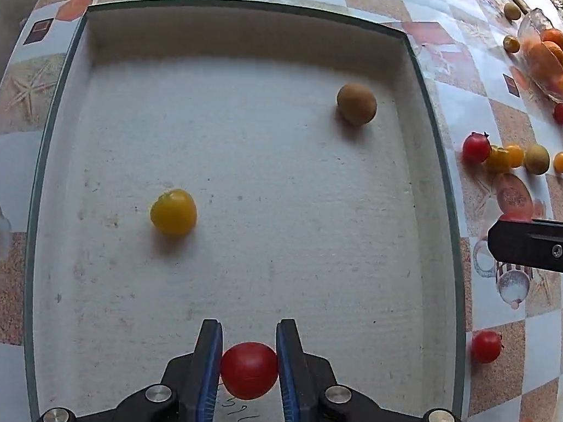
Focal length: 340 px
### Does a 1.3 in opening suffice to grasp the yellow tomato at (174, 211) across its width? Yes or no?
Yes

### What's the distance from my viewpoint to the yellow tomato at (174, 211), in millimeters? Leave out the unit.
152

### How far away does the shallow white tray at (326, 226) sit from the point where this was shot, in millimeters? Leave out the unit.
179

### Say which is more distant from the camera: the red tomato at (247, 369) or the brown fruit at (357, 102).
brown fruit

